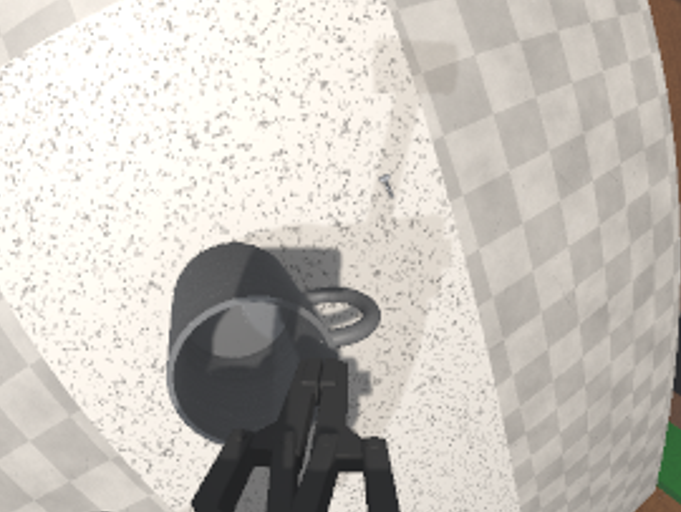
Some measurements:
- For pixel <361, 495> and the mug at <248, 339>, whose distance to the camera is larger?
= pixel <361, 495>
- For pixel <480, 460> and pixel <185, 447>, whose distance to the camera is larger?
= pixel <480, 460>
- For pixel <268, 210> and pixel <553, 152>, whose distance to the camera is larger?
= pixel <553, 152>
- what depth is pixel <81, 452> at
I need it in millimetres. Roughly is fine. Leave out the unit.
= 266
